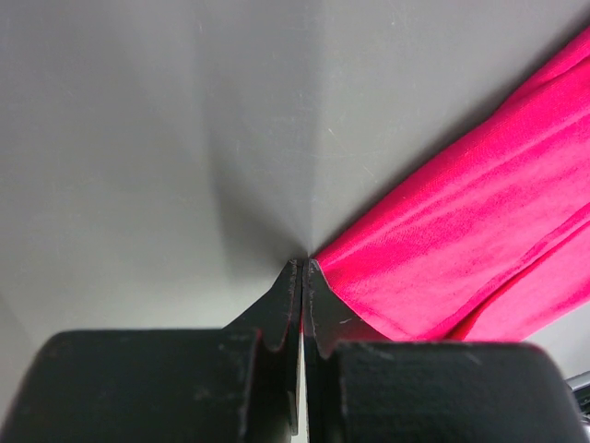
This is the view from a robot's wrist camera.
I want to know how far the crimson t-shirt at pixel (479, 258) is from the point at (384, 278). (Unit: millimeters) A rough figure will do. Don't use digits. fifty millimetres
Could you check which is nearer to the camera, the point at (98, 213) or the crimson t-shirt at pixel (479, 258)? the point at (98, 213)
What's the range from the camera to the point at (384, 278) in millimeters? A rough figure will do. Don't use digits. one hundred fifty-eight millimetres
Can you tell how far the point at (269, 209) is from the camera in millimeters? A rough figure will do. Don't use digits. one hundred twenty-six millimetres
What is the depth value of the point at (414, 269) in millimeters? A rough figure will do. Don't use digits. one hundred sixty millimetres
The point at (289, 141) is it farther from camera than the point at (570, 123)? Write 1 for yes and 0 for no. 0
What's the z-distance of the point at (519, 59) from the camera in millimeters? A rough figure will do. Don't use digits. one hundred twenty-two millimetres
